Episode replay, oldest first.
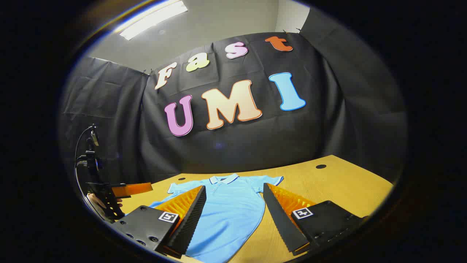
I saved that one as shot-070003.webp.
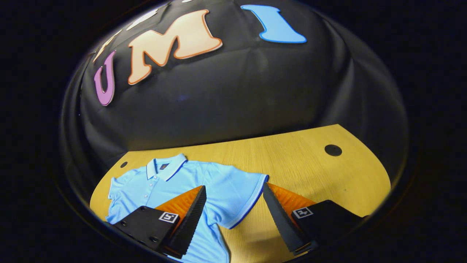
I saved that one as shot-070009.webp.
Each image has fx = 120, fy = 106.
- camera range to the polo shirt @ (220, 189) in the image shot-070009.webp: 232 millimeters
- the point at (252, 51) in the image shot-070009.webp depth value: 264 millimeters
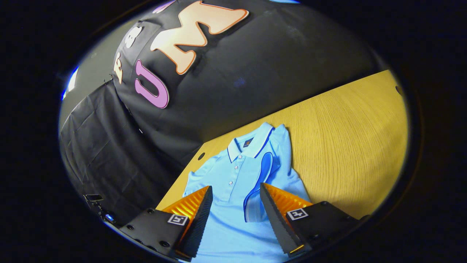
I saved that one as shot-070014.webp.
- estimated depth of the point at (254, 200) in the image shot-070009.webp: 191 millimeters
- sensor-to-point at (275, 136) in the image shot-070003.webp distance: 665 millimeters
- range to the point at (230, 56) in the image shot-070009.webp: 275 millimeters
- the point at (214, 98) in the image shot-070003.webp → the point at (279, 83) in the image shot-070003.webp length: 462 millimeters
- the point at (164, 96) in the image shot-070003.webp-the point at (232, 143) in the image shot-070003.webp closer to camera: The point at (232, 143) in the image shot-070003.webp
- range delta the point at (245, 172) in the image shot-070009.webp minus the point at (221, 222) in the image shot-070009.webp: 110 millimeters
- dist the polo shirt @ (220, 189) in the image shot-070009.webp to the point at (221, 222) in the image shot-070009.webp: 89 millimeters
